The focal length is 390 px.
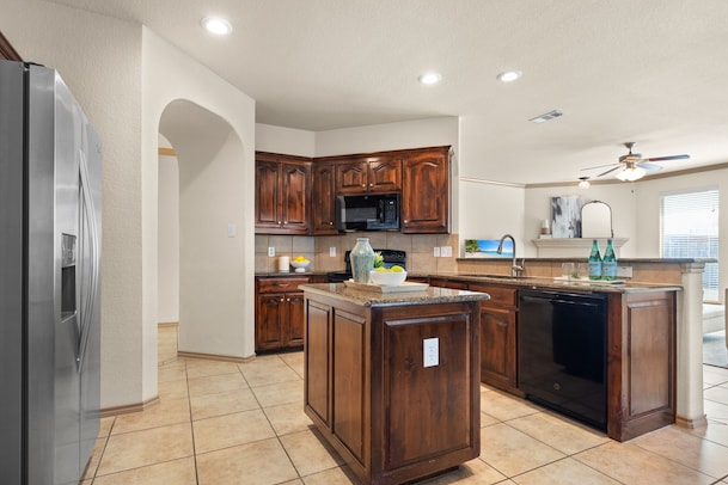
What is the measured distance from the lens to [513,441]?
2319 millimetres

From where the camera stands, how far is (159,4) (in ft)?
8.31

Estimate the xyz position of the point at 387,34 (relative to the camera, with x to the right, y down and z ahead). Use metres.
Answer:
(0.17, -1.51, 2.86)

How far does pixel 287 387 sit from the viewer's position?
323 centimetres

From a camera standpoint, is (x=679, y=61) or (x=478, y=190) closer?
(x=679, y=61)

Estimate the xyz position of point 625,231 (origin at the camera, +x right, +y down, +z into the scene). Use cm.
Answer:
(545, -23, 821)

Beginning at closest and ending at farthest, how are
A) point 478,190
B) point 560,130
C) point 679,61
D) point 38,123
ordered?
point 38,123
point 679,61
point 560,130
point 478,190

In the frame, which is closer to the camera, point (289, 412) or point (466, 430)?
point (466, 430)

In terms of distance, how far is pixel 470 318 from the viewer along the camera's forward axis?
1.99m

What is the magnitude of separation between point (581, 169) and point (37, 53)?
7937 millimetres

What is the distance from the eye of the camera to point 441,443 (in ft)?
6.23

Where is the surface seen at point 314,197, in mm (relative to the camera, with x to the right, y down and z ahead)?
(-607, -553, 4855)

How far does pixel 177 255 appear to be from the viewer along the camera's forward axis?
18.3ft

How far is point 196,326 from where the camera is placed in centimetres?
411

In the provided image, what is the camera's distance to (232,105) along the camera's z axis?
3774 millimetres

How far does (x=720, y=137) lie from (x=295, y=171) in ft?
18.7

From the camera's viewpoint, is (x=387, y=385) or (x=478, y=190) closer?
(x=387, y=385)

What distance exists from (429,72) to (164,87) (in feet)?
7.13

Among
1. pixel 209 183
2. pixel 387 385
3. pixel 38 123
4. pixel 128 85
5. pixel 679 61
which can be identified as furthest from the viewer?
pixel 209 183

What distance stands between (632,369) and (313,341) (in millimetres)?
1915

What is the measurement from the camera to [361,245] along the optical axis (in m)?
2.27

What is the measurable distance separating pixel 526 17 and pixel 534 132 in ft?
9.54

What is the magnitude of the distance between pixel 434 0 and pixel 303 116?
7.68ft
